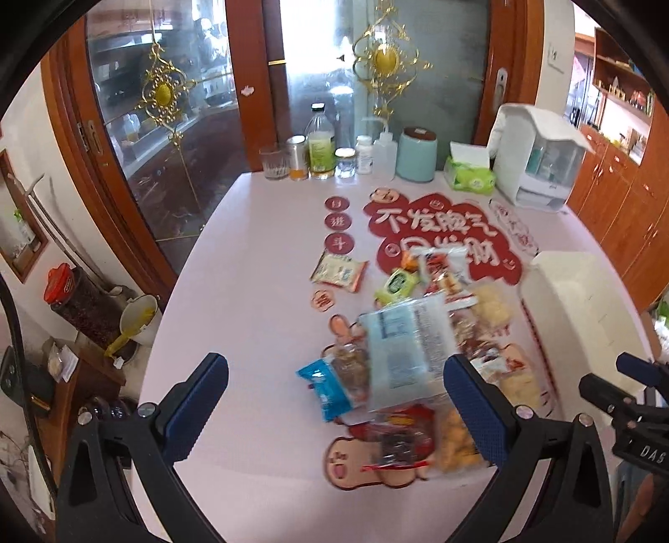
1. Identify whichever of pixel 468,191 and the pale bag at pixel 405,346 lies farther from the camera. Answer in JSON.
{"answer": "pixel 468,191"}
2. How far is it from the pale bag at pixel 405,346 over to pixel 468,191 in inches? Answer in JSON.
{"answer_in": 20.9}
3. Which is more close to camera, pixel 463,189 or pixel 180,294? Answer in JSON.
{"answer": "pixel 180,294"}
4. Depth estimate for pixel 478,186, please. [inches] Answer in JSON.
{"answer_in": 22.8}
